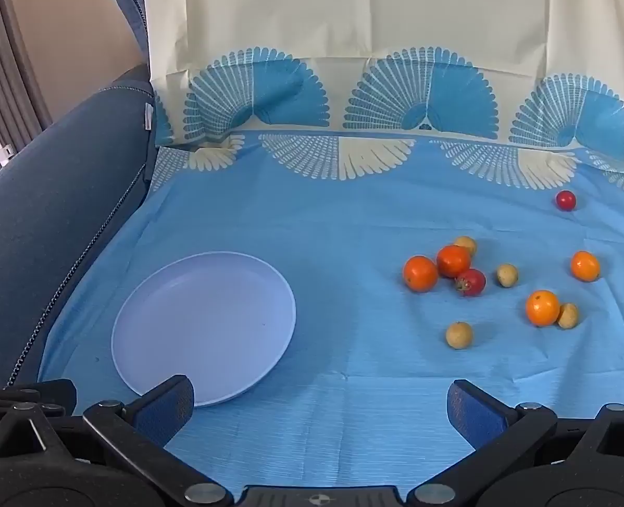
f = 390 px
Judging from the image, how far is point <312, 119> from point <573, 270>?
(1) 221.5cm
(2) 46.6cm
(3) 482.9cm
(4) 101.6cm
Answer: 2
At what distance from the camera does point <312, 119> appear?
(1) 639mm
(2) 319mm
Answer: 1
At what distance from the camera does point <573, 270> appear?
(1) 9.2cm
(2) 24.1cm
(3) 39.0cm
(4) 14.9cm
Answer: 3
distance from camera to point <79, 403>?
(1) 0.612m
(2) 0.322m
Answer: 2
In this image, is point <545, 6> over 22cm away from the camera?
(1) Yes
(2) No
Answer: 1
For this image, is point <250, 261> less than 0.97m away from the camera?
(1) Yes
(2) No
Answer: 1
